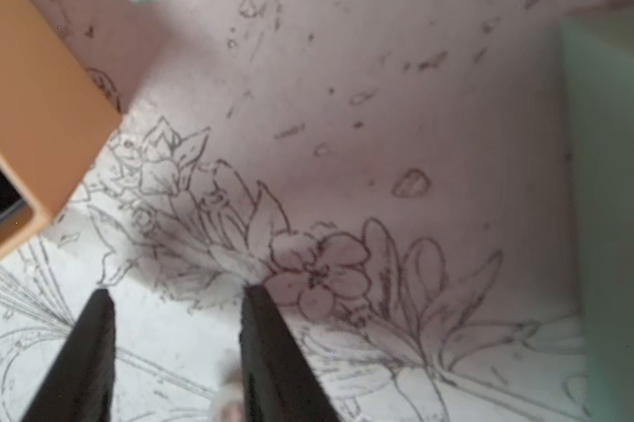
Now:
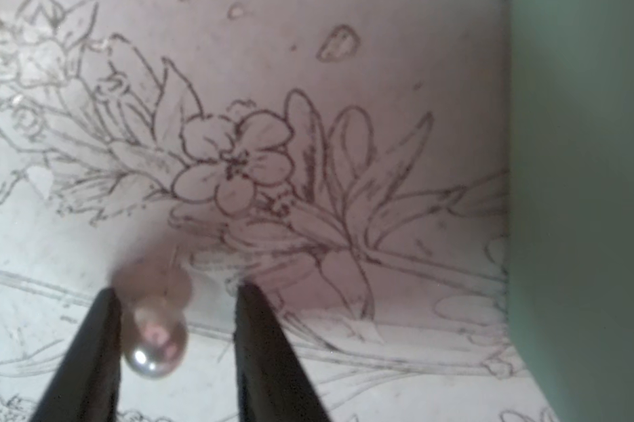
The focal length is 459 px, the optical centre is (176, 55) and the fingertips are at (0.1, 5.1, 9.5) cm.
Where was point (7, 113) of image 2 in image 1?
[128, 212]
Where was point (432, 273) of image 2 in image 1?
[508, 402]
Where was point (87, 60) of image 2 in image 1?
[196, 177]
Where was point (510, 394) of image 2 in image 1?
out of view
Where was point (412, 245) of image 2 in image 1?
[487, 372]
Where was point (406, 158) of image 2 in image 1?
[478, 289]
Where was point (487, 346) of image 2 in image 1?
out of view
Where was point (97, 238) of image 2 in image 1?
[192, 325]
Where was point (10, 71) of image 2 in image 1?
[134, 180]
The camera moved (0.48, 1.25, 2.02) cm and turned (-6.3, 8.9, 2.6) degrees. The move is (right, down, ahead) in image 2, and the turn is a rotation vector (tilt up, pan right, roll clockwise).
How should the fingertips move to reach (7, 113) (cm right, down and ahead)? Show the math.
Same point in image 1: (128, 212)
Lens distortion: small
With the camera's turn undone = (128, 212) rotated by (6.3, -8.9, -2.6) degrees = (63, 164)
Shift in x = 63 − 7 = 56 px
Pixels from centre = 63 − 176 = -113 px
Depth = (focal length × move right − pixels from centre × move ahead) / shift = (459 × 0.48 − (-113) × 2.02) / 56 = (220.32 − (-228.26)) / 56 = 448.58 / 56 = 8.0 cm
Right of the camera = (x − centre x) × depth / focal length = (7 − 176) × 8.0 / 459 = -2.9 cm
Down from the camera = (y − centre y) × depth / focal length = (113 − 55) × 8.0 / 459 = 1.0 cm
From the fingertips = (right, down, depth) − fingertips = (-2.9, 1.0, 8.0) − (0.1, 5.1, 9.5) = (-3.0, -4.1, -1.5) cm
If I closed now, would that point be between the fingertips? no
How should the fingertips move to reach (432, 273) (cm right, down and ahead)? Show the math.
Same point in image 1: (508, 402)
Lens distortion: small
With the camera's turn undone = (508, 402) rotated by (6.3, -8.9, -2.6) degrees = (404, 291)
Shift in x = 404 − 432 = -28 px
Pixels from centre = 404 − 176 = 228 px
Depth = (focal length × move right − pixels from centre × move ahead) / shift = (459 × 0.48 − 228 × 2.02) / (-28) = (220.32 − 460.56) / (-28) = -240.24 / (-28) = 8.6 cm
Right of the camera ≈ 4.8 cm
Down from the camera ≈ 3.8 cm
From the fingertips = (right, down, depth) − fingertips = (4.8, 3.8, 8.6) − (0.1, 5.1, 9.5) = (4.7, -1.3, -0.9) cm
If I closed now, would that point be between the fingertips? maybe
